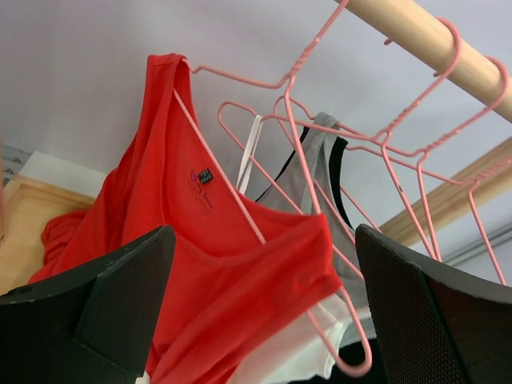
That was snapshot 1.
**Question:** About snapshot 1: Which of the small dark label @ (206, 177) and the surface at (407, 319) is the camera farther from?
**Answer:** small dark label @ (206, 177)

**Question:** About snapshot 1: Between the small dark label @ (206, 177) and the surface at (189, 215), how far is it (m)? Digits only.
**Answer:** 0.06

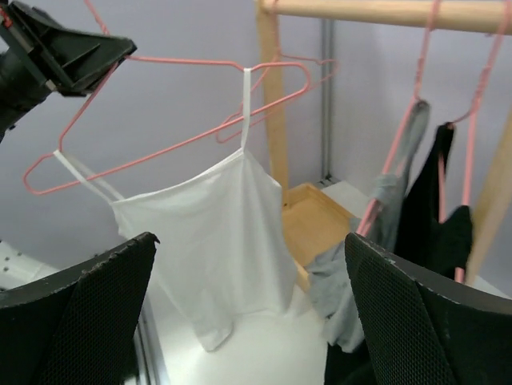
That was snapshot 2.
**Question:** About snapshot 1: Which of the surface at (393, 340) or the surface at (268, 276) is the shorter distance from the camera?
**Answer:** surface at (393, 340)

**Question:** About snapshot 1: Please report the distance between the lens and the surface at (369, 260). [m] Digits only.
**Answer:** 0.13

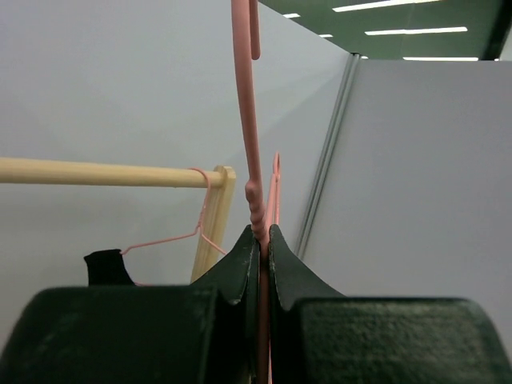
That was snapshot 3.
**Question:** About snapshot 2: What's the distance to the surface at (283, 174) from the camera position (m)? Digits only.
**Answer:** 0.89

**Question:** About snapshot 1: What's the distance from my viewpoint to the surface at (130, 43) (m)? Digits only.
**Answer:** 0.47

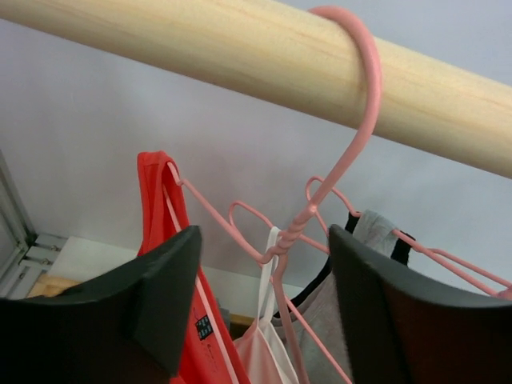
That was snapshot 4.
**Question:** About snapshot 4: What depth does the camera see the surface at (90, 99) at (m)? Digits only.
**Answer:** 0.38

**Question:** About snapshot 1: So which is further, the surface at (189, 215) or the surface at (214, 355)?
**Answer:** surface at (189, 215)

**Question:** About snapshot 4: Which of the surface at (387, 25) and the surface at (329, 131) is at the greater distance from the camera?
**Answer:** surface at (329, 131)

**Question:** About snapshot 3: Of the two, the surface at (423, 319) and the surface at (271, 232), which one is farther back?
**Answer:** surface at (271, 232)

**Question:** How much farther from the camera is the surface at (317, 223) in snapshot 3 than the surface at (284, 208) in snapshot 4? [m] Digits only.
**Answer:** 0.61

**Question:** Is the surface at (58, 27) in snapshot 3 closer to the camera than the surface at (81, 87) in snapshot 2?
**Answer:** No

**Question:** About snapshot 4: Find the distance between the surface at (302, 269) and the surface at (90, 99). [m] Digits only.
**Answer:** 0.46

